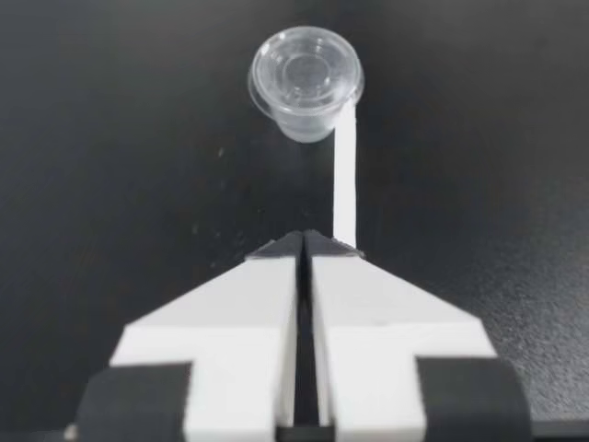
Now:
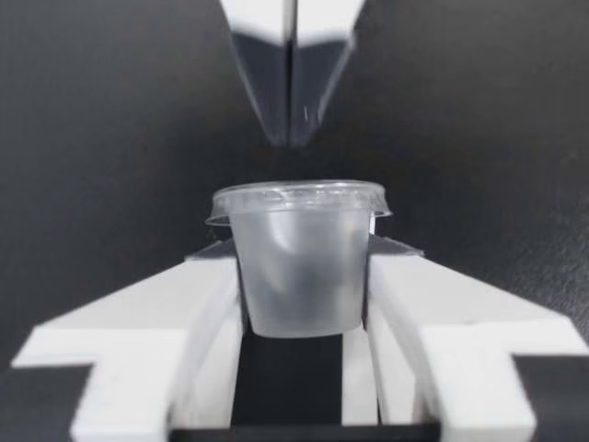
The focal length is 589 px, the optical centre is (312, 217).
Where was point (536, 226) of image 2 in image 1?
[458, 94]
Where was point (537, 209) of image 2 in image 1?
[460, 85]
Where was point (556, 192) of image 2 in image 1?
[472, 75]
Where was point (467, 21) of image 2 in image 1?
out of view
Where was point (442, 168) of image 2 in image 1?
[400, 60]
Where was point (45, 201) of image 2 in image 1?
[148, 80]
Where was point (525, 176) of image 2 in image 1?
[453, 65]
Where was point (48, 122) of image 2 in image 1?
[146, 33]
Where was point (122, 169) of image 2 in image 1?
[196, 61]
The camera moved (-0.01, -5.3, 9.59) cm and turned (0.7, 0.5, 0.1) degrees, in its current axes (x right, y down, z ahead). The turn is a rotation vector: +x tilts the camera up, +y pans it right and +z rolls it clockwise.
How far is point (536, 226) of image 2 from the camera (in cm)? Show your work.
Same point in image 1: (458, 94)
Lens distortion: small
Corrected for the turn = (458, 94) rotated by (-0.7, -0.5, -0.1) degrees = (452, 101)
Parallax in y = 101 - 226 = -125 px
Pixels from centre = 101 - 217 = -116 px
Depth = (focal length · move down - pixels from centre · move ahead) / parallax = (589 · (-5.3) - (-116) · 9.59) / (-125) = (-3121.7 - (-1112.44)) / (-125) = -2009.26 / (-125) = 16.1 cm
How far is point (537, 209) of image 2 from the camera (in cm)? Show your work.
Same point in image 1: (460, 85)
Lens distortion: small
Corrected for the turn = (460, 85) rotated by (-0.7, -0.5, -0.1) degrees = (454, 93)
Parallax in y = 93 - 209 = -116 px
Pixels from centre = 93 - 217 = -124 px
Depth = (focal length · move down - pixels from centre · move ahead) / parallax = (589 · (-5.3) - (-124) · 9.59) / (-116) = (-3121.7 - (-1189.16)) / (-116) = -1932.54 / (-116) = 16.7 cm
